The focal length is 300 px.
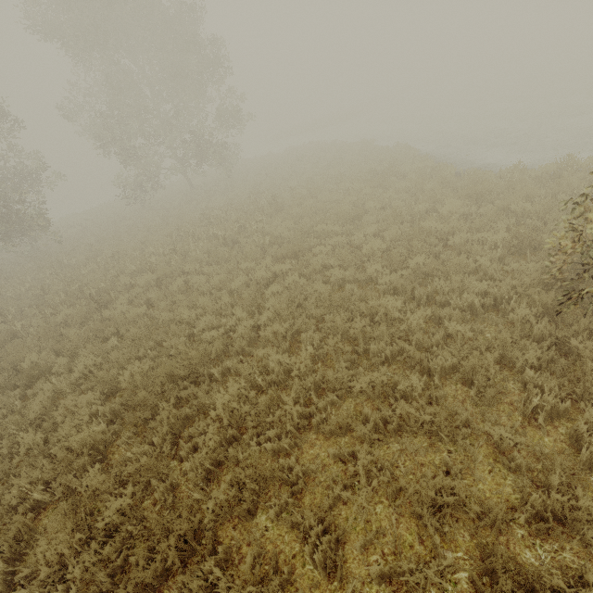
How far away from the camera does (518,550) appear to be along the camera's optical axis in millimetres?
2938

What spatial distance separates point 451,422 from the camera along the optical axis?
3.78 metres

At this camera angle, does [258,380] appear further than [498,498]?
Yes

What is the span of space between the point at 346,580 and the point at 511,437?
7.91ft

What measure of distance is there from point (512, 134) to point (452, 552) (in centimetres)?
1985

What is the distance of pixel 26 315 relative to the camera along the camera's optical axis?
37.9 ft

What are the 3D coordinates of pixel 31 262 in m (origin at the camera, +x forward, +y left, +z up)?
(16.92, 15.10, 1.93)

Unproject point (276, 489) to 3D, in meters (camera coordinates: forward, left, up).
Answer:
(4.00, 0.27, -2.60)

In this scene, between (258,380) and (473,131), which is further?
(473,131)

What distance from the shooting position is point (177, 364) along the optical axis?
5.75 meters

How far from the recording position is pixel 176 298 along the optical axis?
8.57 metres

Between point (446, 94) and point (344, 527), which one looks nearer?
point (344, 527)

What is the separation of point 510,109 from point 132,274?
90.9 feet

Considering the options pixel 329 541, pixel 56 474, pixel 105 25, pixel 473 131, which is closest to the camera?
pixel 329 541

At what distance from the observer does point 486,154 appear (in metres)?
14.0

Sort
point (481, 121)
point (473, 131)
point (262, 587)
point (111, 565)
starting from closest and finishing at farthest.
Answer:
point (262, 587) < point (111, 565) < point (473, 131) < point (481, 121)

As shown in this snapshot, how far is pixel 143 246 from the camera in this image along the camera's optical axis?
1394cm

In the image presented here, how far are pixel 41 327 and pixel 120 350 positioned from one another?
14.1ft
